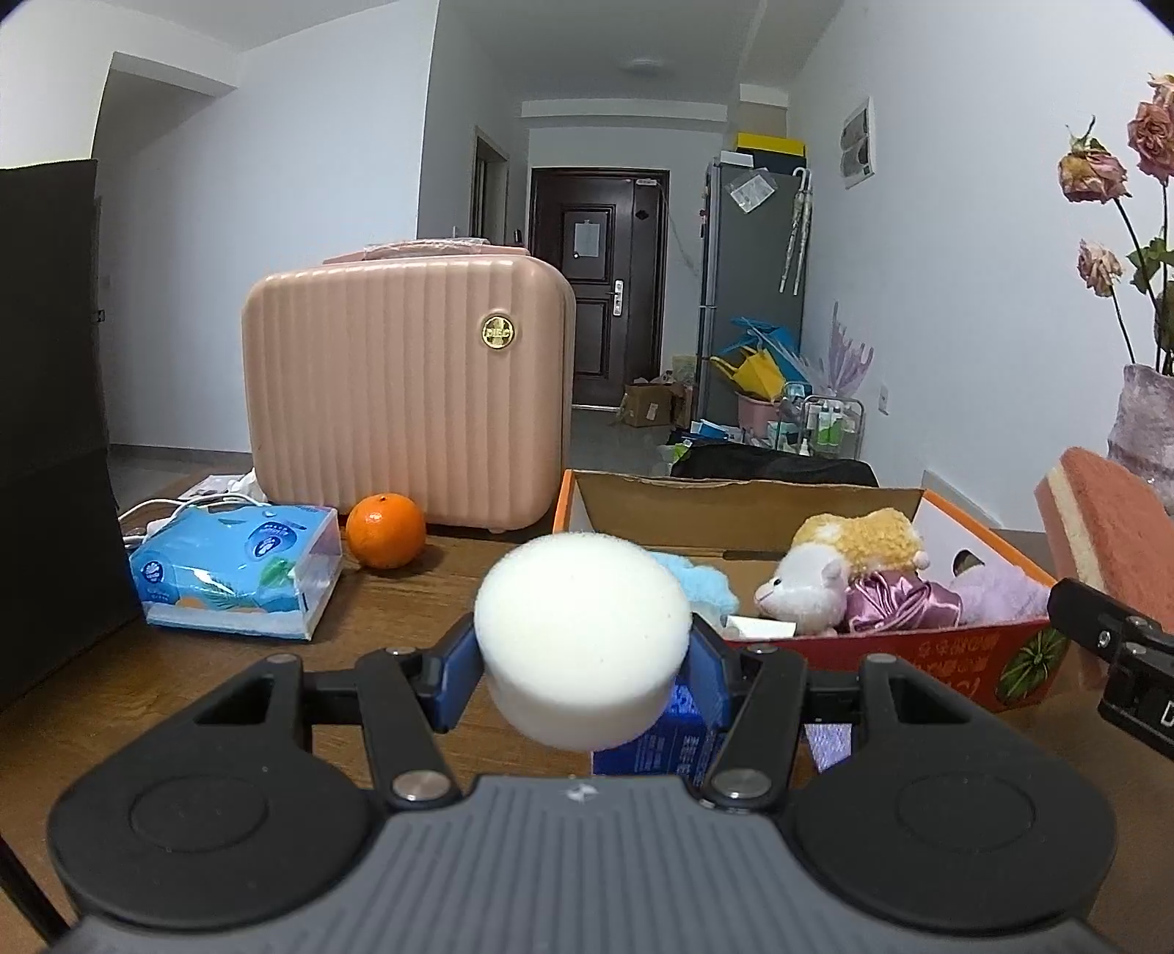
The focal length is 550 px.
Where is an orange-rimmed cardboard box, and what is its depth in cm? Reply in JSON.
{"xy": [735, 528], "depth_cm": 44.5}
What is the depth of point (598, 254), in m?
4.382
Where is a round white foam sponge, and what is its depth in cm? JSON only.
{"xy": [580, 621], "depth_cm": 12.4}
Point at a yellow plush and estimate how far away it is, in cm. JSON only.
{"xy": [878, 541], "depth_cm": 34.6}
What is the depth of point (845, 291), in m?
2.053
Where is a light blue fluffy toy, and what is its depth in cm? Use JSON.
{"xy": [711, 597], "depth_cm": 32.9}
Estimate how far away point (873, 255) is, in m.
1.727
